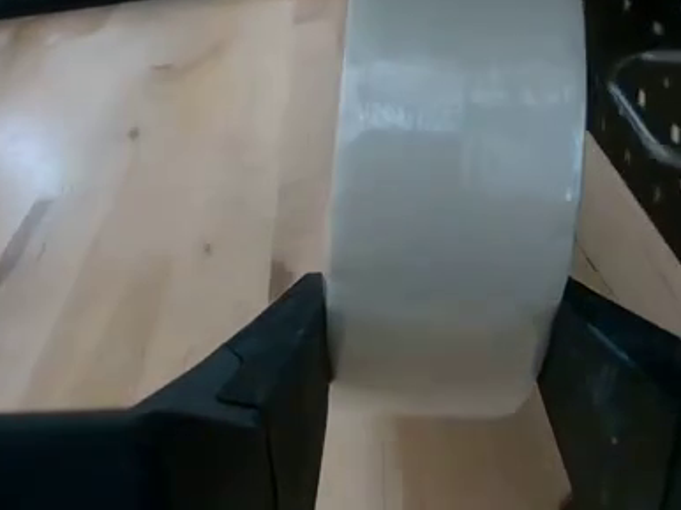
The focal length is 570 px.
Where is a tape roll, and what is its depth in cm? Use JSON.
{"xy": [463, 106], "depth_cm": 8.3}
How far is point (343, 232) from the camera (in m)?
0.08
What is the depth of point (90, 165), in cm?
33.2
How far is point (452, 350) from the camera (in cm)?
9.0
